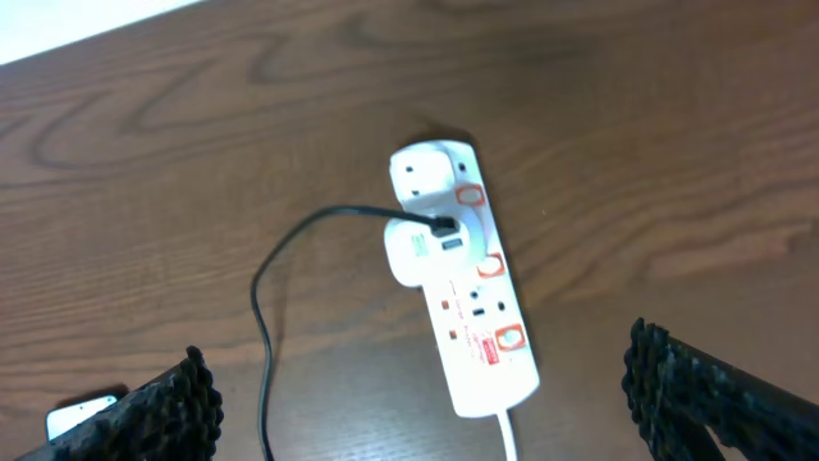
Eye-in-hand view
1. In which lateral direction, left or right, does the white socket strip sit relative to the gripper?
Right.
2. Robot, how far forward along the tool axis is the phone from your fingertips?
18.5cm.
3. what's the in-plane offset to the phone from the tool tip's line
Left: 30.3cm; down: 22.8cm.
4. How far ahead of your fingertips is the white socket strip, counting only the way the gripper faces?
17.5cm.
